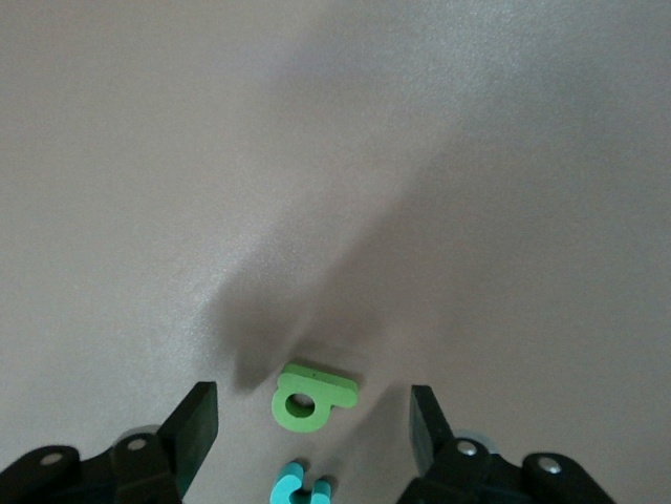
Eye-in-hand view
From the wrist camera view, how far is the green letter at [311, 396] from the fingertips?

0.7 centimeters

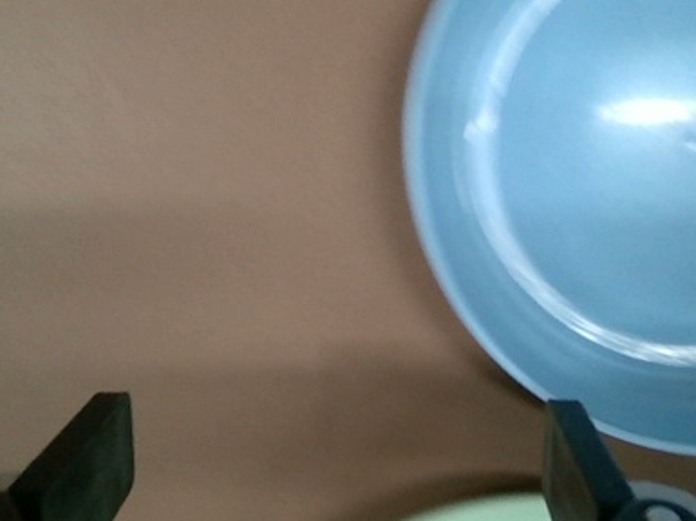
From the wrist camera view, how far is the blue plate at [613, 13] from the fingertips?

16.0 centimeters

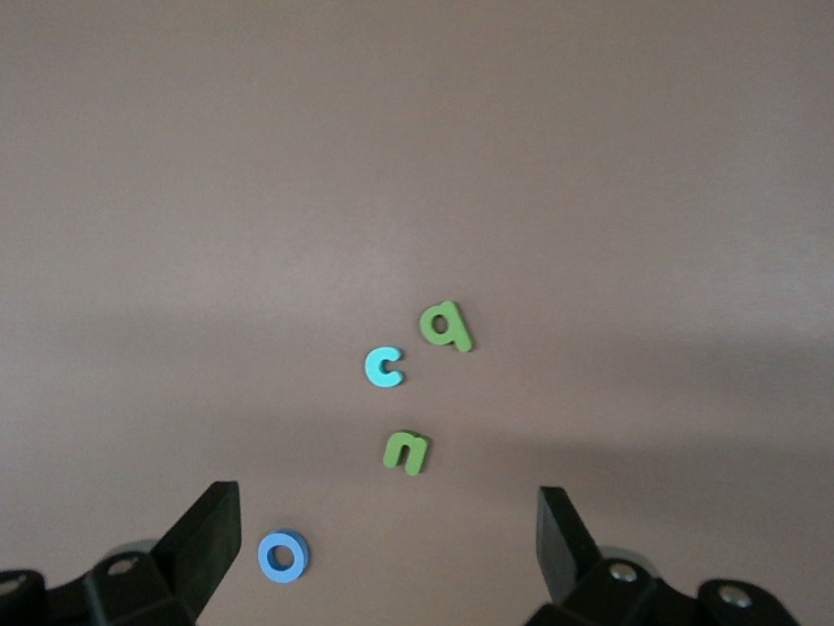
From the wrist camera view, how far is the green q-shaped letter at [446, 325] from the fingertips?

16.1 centimeters

